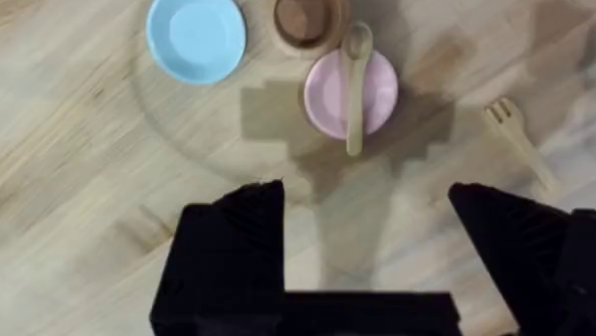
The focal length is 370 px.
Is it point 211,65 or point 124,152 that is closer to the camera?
point 211,65

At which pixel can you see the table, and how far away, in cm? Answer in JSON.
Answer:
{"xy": [67, 183], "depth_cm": 34.5}

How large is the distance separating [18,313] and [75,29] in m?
0.32

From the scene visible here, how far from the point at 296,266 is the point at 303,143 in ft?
0.44

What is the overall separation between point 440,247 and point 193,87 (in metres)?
0.29

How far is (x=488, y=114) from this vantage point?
333 mm

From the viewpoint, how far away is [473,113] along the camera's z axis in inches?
13.14

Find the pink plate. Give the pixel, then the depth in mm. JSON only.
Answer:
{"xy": [379, 109], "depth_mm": 321}

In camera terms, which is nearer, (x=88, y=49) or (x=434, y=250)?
(x=88, y=49)

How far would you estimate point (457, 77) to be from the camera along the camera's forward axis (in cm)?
32.2

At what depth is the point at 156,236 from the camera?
1.209 feet

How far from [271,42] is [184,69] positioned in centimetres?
7.7

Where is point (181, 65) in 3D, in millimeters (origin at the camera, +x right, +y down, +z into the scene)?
(-98, -85, 303)

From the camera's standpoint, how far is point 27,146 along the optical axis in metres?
0.33

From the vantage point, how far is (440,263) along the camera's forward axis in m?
0.39

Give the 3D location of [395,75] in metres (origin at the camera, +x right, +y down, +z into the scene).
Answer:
(0.081, -0.077, 0.308)

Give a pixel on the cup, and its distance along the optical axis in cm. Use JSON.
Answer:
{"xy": [307, 14], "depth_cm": 29.0}

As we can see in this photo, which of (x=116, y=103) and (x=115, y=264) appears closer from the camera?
(x=116, y=103)

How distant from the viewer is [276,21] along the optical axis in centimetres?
25.4

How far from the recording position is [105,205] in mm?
355
